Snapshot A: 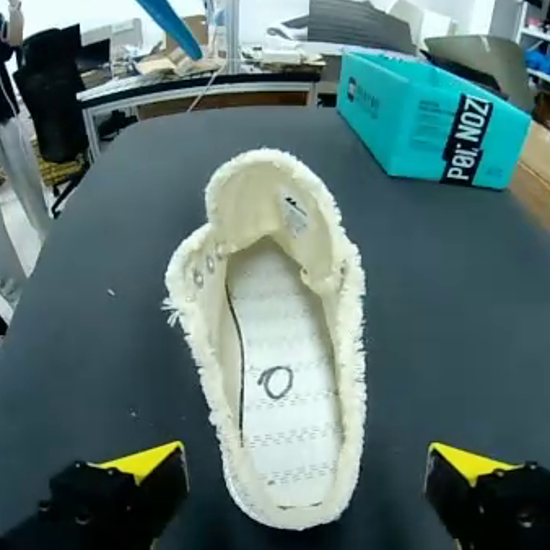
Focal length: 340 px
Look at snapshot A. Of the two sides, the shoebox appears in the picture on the right.
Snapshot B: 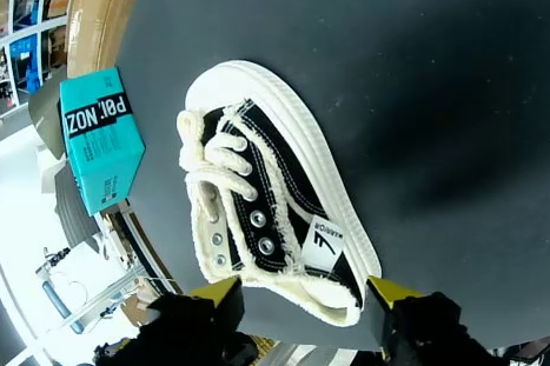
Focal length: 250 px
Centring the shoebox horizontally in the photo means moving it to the right.
